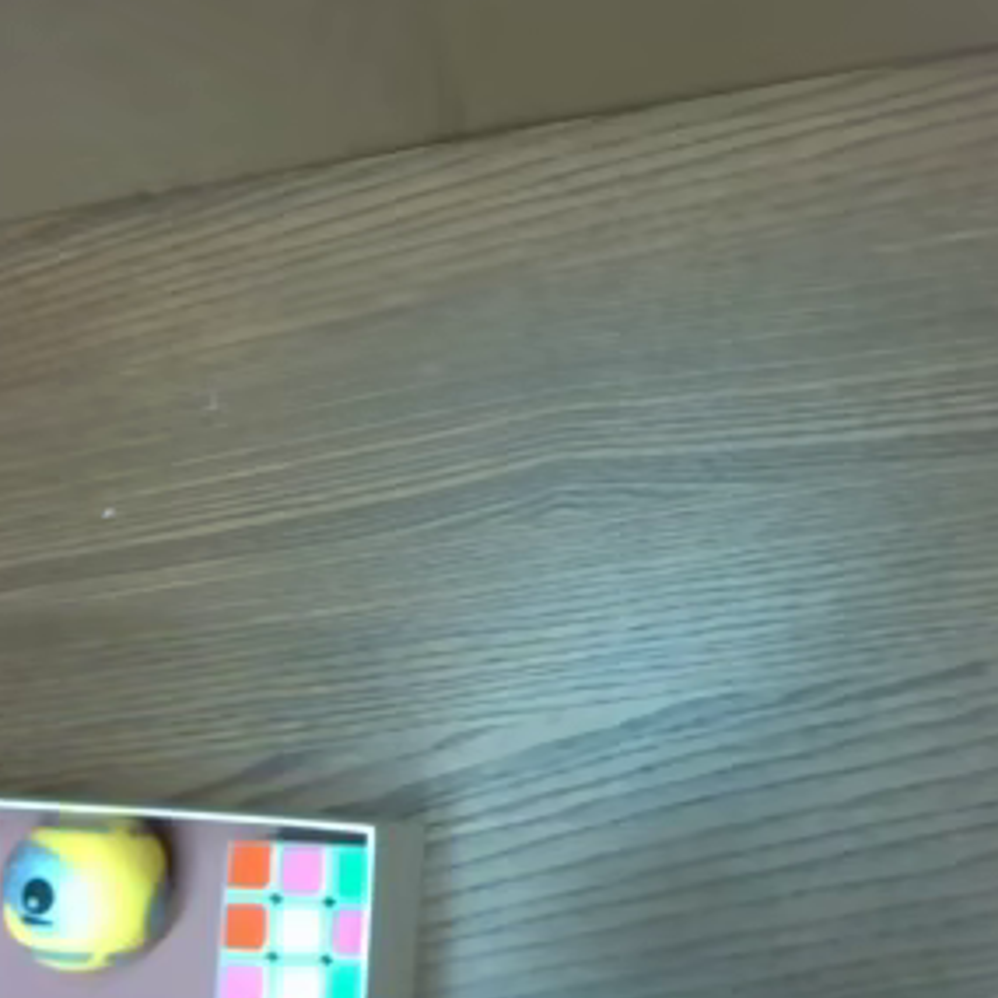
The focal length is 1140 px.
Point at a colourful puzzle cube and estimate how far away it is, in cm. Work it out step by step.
Location: (292, 915)
Edge pixels: (222, 925), (366, 933)
Span in the image = √((366 - 222)² + (933 - 925)²) = 144 px
True span ≈ 4.9 cm
Distance from the camera = focal length × true span / span in the image = 1140 × 4.9 / 144 = 38.8 cm
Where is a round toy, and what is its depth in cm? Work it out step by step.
Location: (82, 877)
Edge pixels: (5, 894), (166, 894)
Span in the image = 166 - 5 = 161 px
True span ≈ 5.4 cm
Distance from the camera = focal length × true span / span in the image = 1140 × 5.4 / 161 = 38.2 cm
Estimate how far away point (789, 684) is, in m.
0.430
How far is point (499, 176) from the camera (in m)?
0.490
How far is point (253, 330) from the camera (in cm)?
48.9
